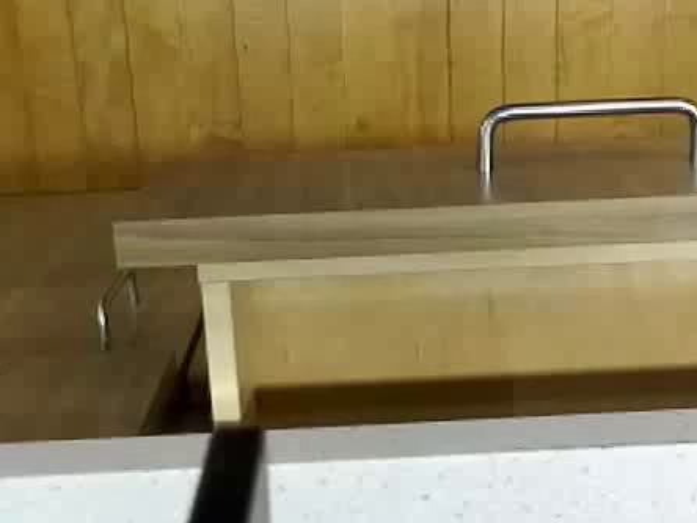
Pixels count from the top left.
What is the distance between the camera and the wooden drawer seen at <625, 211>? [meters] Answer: 0.481
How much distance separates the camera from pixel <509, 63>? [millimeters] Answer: 1260
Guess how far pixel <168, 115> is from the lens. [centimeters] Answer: 127.3
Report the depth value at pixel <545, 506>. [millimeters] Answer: 464
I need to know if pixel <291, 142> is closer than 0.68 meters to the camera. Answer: no
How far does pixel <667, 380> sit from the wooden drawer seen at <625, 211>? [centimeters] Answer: 16.7
